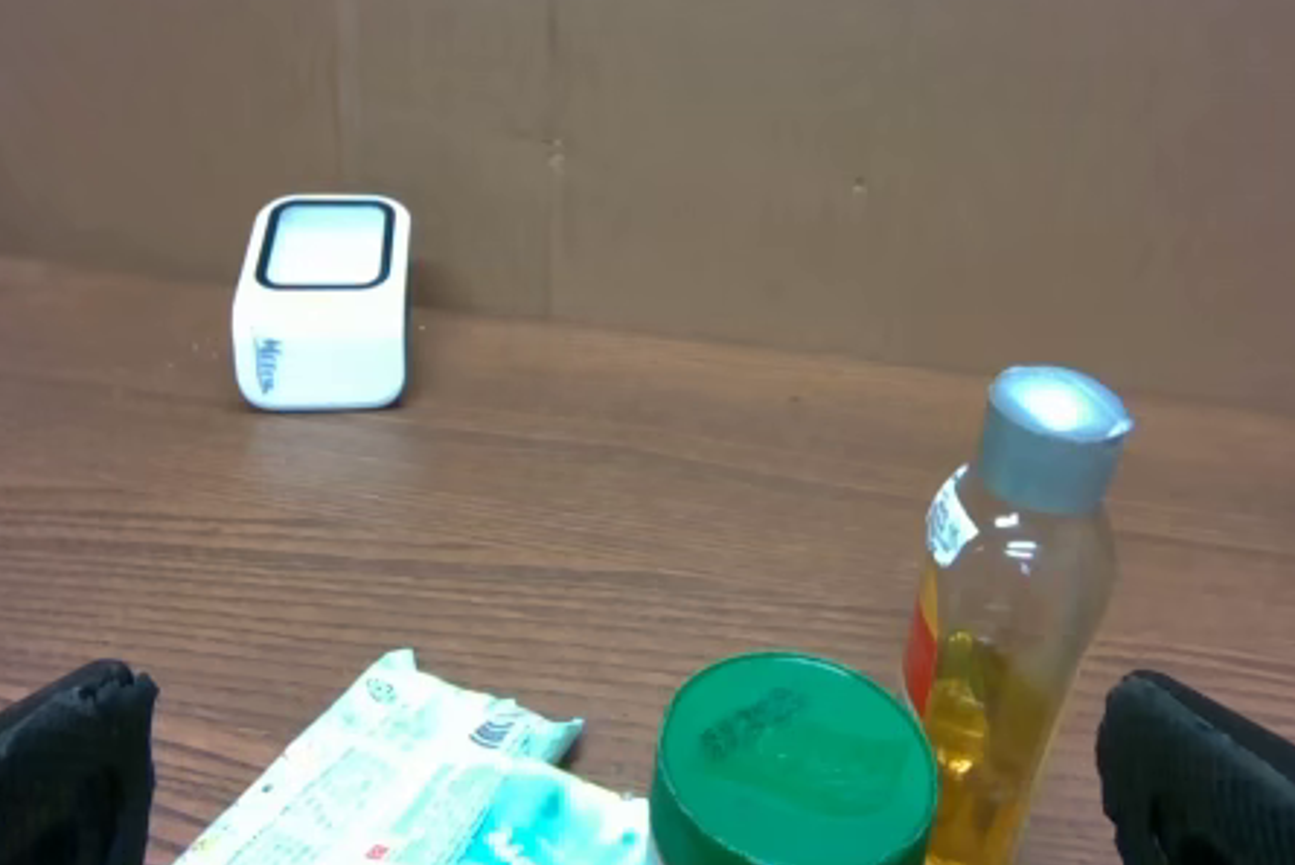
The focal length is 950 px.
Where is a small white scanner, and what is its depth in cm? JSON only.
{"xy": [318, 310], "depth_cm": 50.0}
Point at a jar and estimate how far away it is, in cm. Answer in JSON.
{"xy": [795, 767], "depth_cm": 20.9}
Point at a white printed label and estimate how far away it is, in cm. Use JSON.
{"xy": [953, 528], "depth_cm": 22.9}
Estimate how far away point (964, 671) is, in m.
0.222
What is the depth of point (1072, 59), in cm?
52.7
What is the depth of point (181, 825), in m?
0.282
